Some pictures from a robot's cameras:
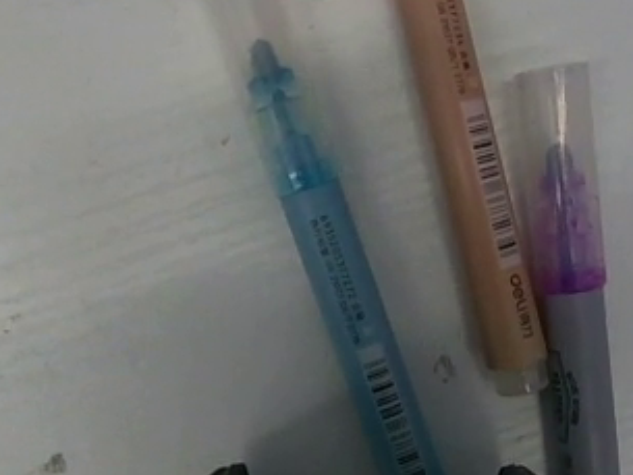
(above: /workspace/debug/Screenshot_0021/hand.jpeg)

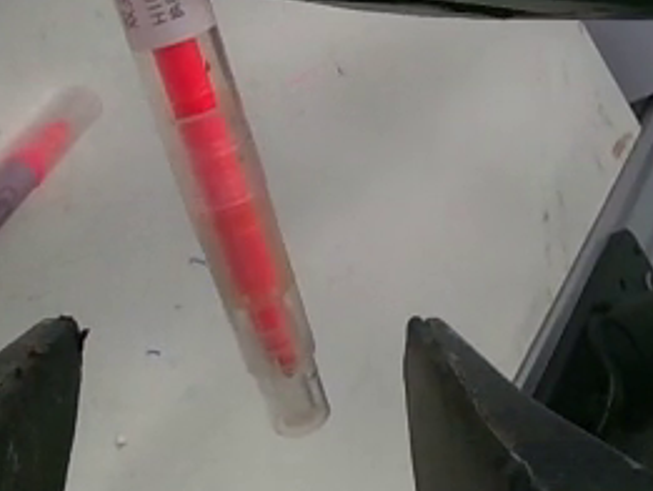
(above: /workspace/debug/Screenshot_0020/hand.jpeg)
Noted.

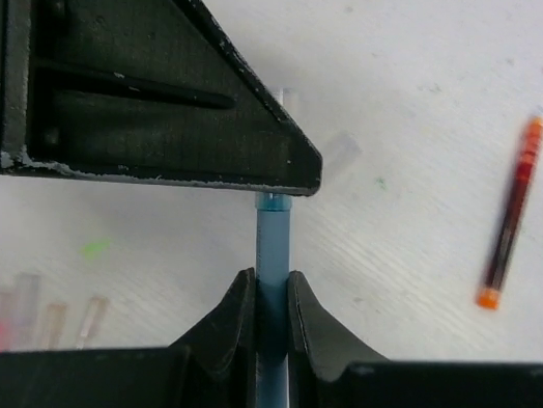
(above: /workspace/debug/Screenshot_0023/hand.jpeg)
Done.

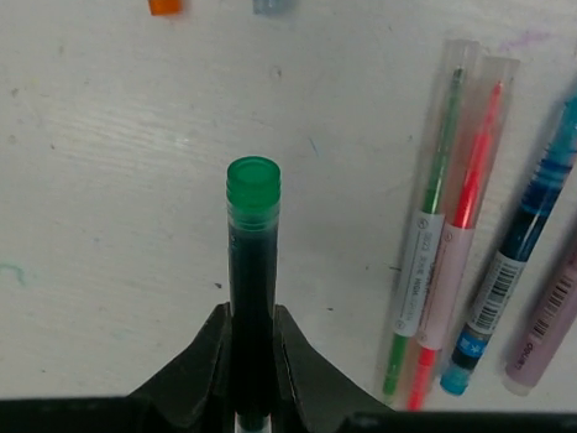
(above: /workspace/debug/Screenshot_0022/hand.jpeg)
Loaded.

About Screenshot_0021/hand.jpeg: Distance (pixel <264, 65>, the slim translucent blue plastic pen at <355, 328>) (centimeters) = 5
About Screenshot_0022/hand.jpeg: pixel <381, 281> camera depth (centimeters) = 18
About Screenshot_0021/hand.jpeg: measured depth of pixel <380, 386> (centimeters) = 14
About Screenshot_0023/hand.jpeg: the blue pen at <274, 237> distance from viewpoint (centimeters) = 13
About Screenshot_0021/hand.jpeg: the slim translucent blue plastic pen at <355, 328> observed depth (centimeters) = 14
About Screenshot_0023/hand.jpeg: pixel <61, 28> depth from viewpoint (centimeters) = 9
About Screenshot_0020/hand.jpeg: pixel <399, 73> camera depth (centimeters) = 47
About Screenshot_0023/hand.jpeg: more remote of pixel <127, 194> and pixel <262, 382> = pixel <127, 194>
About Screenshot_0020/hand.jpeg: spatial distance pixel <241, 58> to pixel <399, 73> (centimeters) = 11
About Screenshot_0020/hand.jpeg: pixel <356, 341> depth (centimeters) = 38
